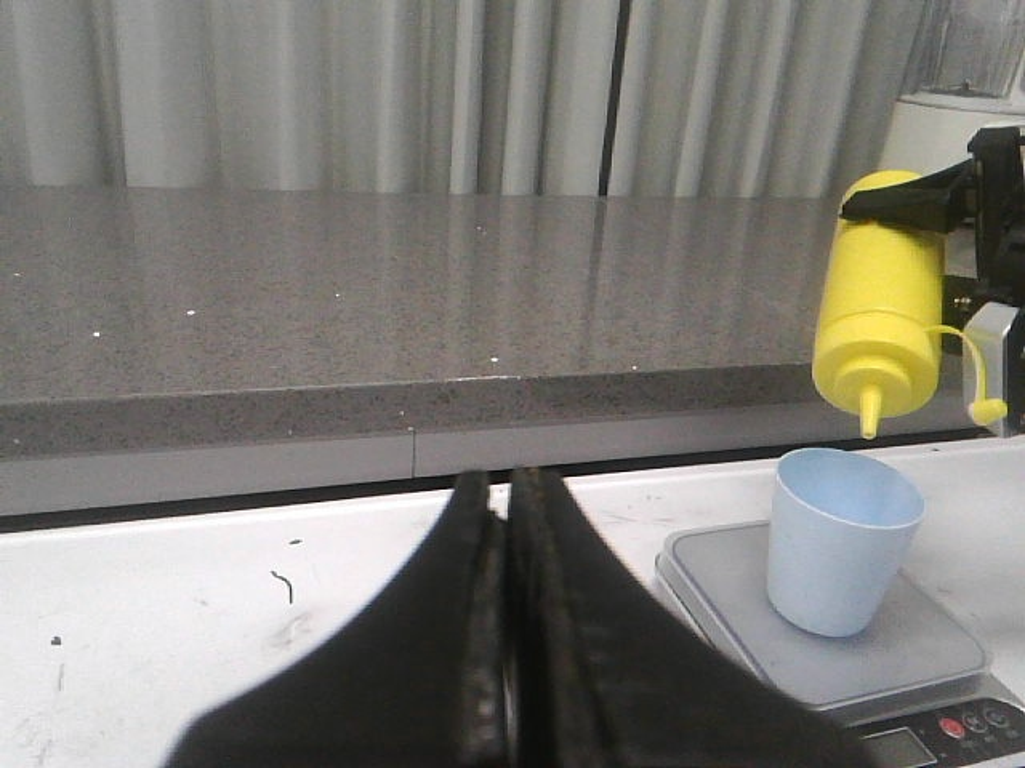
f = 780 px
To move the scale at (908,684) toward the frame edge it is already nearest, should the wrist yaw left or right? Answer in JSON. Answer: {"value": "left"}
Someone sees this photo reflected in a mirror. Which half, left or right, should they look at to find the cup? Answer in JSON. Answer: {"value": "left"}
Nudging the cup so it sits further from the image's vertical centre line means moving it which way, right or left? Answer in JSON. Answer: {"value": "right"}
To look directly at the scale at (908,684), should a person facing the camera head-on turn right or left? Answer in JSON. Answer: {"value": "left"}
